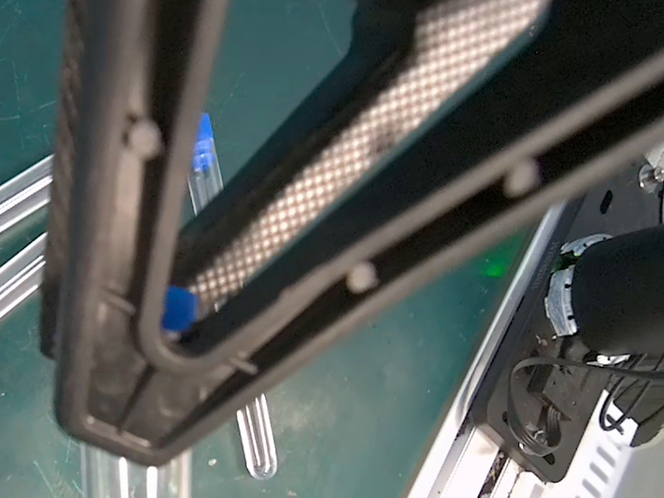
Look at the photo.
Is the point at (18, 295) less than 50 cm from the camera? True or false? Answer: true
Is the point at (486, 383) less than 30 cm from the camera? True or false? Answer: false
Is the point at (573, 467) less than 60 cm from the camera? True or false? Answer: true
